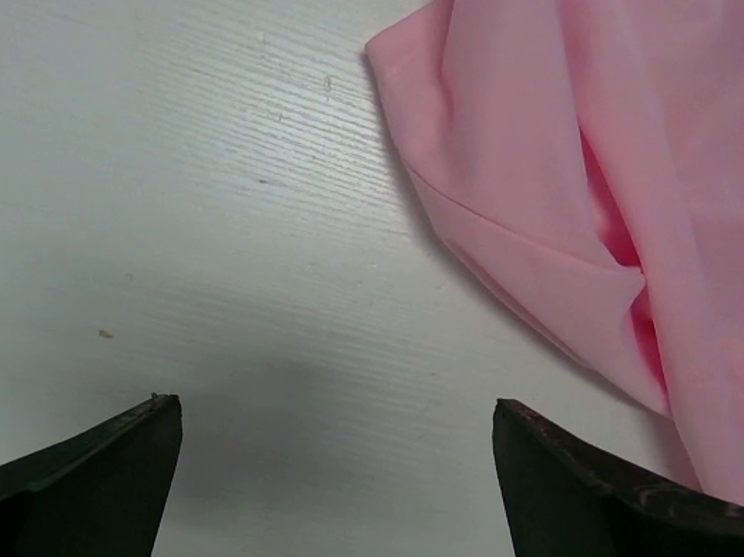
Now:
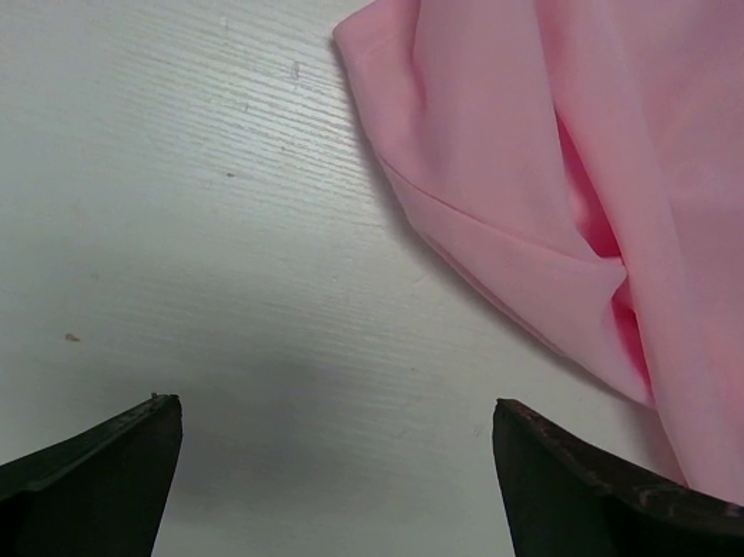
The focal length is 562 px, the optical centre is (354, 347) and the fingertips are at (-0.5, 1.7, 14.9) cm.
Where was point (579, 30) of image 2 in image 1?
[602, 49]
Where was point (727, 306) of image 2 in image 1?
out of view
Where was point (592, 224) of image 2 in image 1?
[612, 233]
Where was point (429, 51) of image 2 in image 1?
[457, 66]
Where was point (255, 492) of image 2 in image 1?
[268, 495]
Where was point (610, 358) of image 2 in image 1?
[629, 366]
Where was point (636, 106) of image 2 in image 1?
[657, 121]
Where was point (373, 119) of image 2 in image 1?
[402, 129]
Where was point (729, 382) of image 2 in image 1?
out of view
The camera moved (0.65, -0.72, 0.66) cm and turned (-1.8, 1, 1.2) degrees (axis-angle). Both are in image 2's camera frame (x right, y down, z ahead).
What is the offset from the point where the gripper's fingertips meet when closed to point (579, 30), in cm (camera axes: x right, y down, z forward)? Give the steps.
Match in image 1: (602, 49)
Lens distortion: small
Without the rotation = (602, 49) rotated by (1.8, -1, -1.2) degrees = (588, 23)
Disparity in x = 588 - 579 = 9 px, too small to triangulate
Estimated depth: about 23.3 cm
Right of the camera: about 9.5 cm
Down from the camera: about -13.3 cm
Offset = (right, down, depth) - fingertips = (9.5, -13.3, 23.3) - (-0.5, 1.7, 14.9) = (10.0, -15.0, 8.4) cm
Between the fingers? no
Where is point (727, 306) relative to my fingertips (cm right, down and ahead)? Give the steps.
Match in image 1: out of view, so can't triangulate
Estimated depth: about 27.3 cm
Right of the camera: about 18.4 cm
Down from the camera: about -2.0 cm
Offset = (right, down, depth) - fingertips = (18.4, -2.0, 27.3) - (-0.5, 1.7, 14.9) = (18.9, -3.7, 12.4) cm
Between the fingers? no
